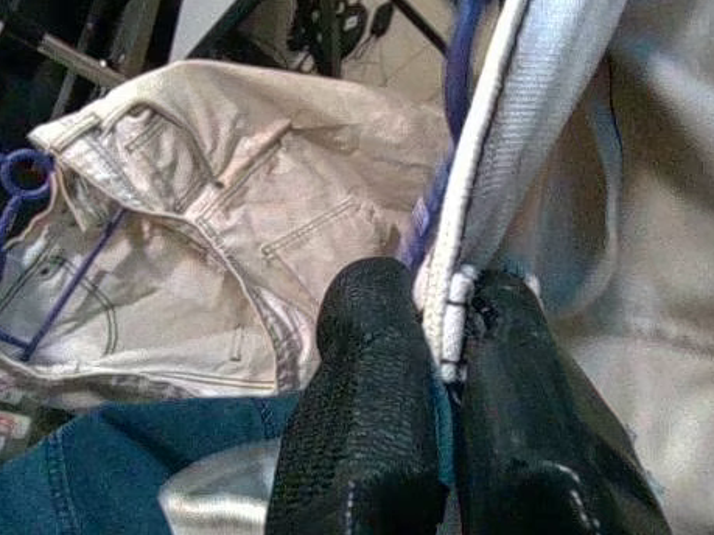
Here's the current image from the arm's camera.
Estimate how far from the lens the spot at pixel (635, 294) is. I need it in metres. 0.125 m.
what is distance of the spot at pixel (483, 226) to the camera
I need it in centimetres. 7.9 cm.
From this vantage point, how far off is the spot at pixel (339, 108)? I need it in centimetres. 63.5 cm.
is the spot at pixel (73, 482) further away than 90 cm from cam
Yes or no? No.
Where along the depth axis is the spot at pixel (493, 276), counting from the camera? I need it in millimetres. 79 mm.
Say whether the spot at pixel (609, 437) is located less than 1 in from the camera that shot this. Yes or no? No.
